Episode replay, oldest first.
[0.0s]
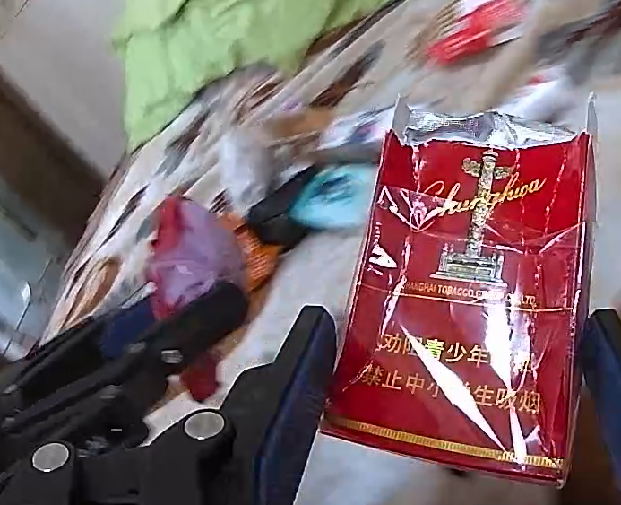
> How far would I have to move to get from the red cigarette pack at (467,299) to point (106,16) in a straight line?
Estimated: 1.359 m.
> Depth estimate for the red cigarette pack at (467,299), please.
Depth: 0.109 m.
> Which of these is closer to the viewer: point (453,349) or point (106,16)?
Point (453,349), I think.
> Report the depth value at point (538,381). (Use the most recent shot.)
0.099 m from the camera.
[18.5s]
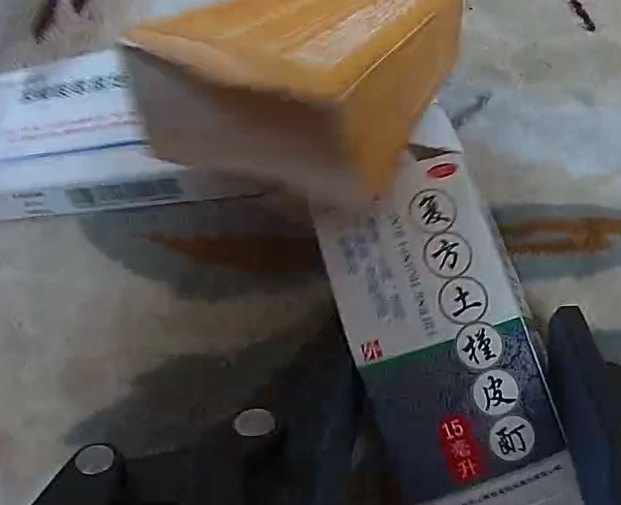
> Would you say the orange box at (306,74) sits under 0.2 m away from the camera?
yes
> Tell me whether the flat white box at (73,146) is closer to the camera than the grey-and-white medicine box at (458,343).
no
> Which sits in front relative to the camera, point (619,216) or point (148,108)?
It looks like point (148,108) is nearer.
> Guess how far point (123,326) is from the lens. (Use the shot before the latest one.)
Roughly 0.233 m from the viewpoint.
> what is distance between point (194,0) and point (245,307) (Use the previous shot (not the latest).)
Around 0.734 m.
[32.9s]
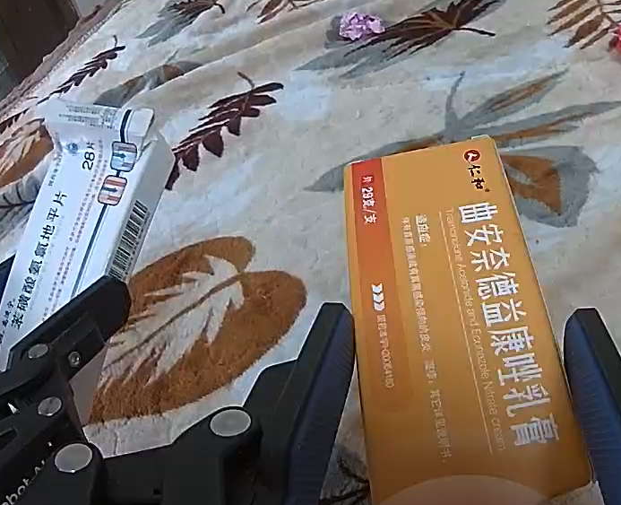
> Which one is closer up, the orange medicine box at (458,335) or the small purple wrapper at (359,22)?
The orange medicine box is the nearer one.
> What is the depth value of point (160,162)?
0.212 m or so.
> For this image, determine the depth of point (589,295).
0.198 m, roughly.
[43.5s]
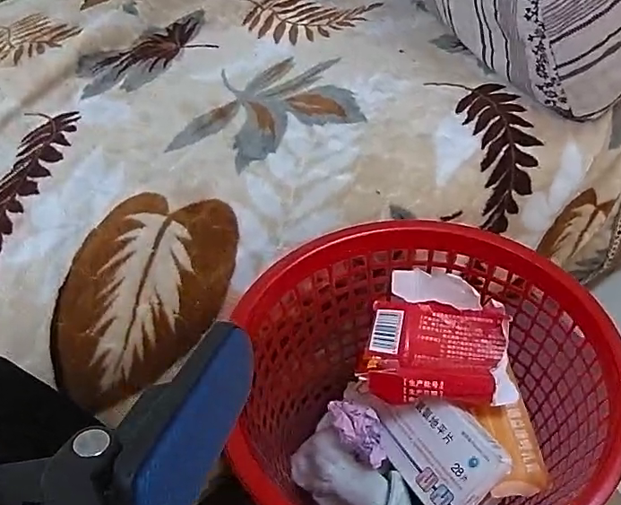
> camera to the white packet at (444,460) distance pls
Maybe 0.280 m.
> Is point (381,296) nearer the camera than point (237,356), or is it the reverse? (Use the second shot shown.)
The nearer one is point (381,296).
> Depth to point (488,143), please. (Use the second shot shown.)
It's about 0.155 m away.
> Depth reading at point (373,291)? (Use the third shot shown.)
It's 0.131 m away.
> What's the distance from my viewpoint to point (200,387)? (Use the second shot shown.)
Somewhere near 0.139 m.
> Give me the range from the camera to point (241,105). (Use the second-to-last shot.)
About 0.410 m from the camera.
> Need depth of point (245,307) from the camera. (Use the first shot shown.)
It's roughly 0.208 m from the lens.
